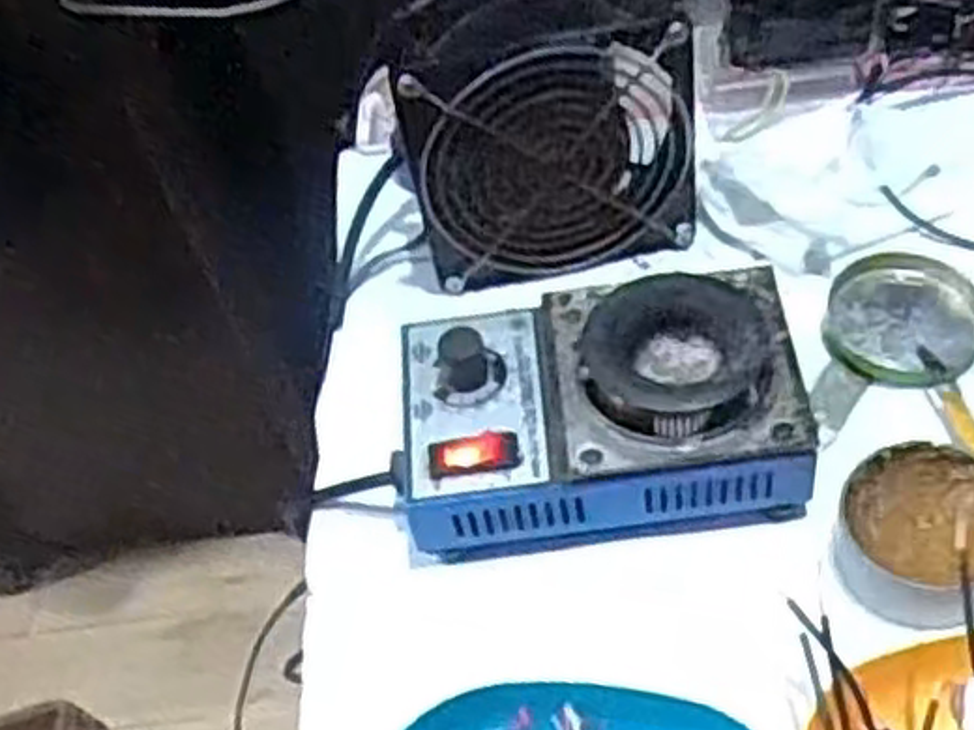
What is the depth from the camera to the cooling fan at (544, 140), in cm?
52.8
